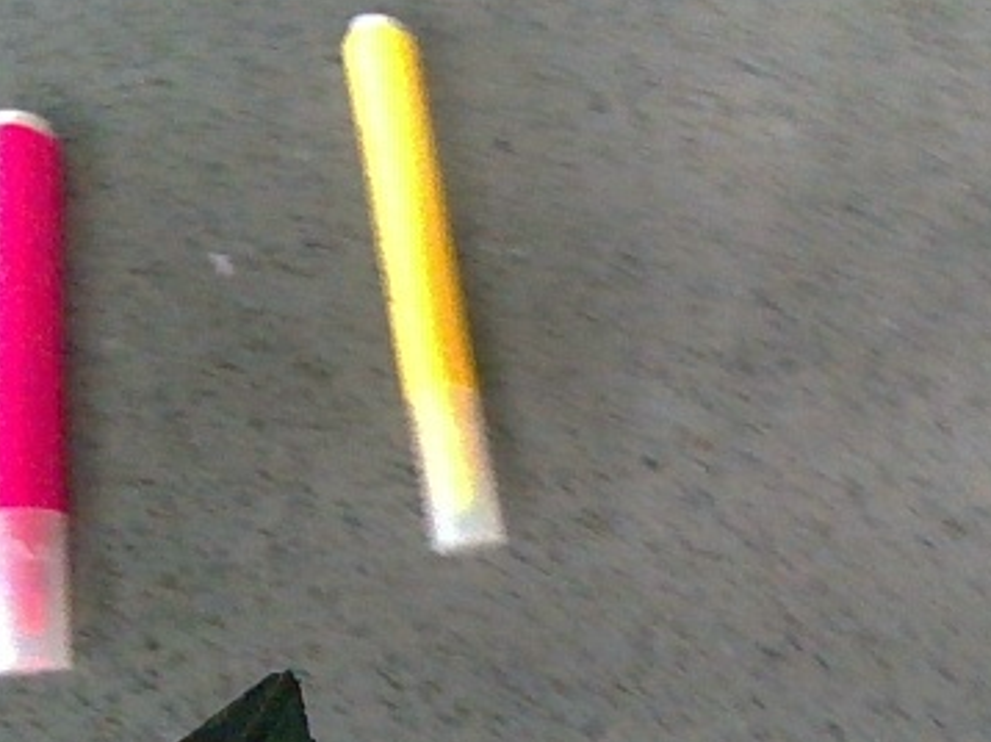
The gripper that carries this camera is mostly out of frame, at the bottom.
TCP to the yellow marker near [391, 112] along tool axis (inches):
7.6
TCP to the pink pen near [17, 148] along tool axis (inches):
7.3
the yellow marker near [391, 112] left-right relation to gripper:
left
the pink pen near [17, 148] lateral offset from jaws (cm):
15.9 left
